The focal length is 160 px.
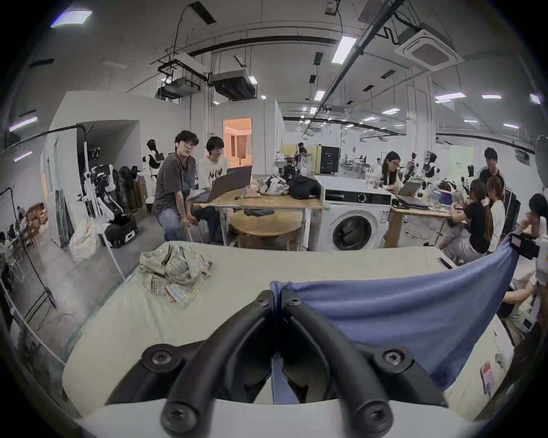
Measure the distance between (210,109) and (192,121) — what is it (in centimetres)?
83.6

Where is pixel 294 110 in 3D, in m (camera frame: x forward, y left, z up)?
(6.423, -0.923, 5.050)

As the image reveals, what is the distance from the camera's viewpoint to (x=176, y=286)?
539mm

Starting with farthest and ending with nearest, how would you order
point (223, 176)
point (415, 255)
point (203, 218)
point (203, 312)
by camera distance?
point (203, 218), point (223, 176), point (415, 255), point (203, 312)

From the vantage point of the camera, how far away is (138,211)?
3.062 meters

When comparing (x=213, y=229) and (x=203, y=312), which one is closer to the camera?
(x=203, y=312)

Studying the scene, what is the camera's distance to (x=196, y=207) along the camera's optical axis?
3.827ft

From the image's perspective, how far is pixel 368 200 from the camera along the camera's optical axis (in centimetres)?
108.4

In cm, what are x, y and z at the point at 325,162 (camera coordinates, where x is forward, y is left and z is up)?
(689.2, -235.2, 261.3)

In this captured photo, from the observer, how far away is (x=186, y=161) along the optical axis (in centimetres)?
136.8

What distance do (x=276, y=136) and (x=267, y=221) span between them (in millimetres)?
5138

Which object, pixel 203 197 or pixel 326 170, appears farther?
pixel 326 170

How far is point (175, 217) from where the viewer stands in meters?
1.289

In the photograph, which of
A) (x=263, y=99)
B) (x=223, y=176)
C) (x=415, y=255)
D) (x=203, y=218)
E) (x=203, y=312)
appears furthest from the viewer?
(x=263, y=99)

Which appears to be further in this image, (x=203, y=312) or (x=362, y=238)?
(x=362, y=238)

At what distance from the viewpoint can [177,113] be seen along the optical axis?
13.251 feet

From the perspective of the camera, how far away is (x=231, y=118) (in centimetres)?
504.0

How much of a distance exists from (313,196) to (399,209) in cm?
72.7

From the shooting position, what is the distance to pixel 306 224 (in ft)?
5.054

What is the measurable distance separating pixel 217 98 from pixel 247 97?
1.209 meters

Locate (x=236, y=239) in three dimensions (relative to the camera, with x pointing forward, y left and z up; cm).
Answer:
(176.4, 42.2, -22.3)

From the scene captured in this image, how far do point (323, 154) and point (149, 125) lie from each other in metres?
6.778

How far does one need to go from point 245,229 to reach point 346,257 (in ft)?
2.891
